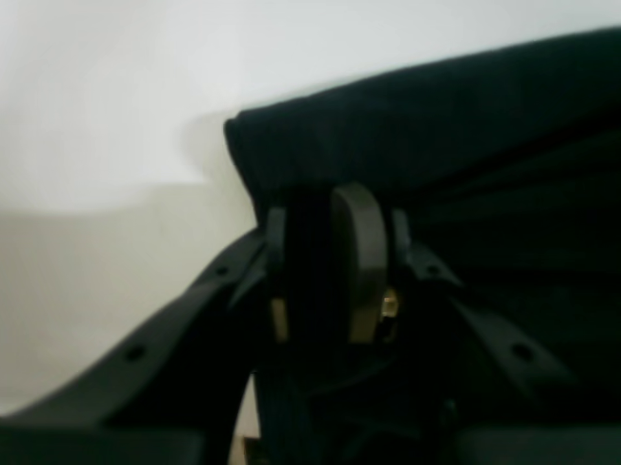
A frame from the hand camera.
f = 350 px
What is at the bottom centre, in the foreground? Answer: It is a dark, blurry robot gripper.
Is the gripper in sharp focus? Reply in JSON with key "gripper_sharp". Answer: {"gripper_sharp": false}
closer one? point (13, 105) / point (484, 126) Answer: Looks like point (484, 126).
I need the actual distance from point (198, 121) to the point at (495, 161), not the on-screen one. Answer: Around 10.8cm.
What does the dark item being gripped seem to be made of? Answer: Soft fabric
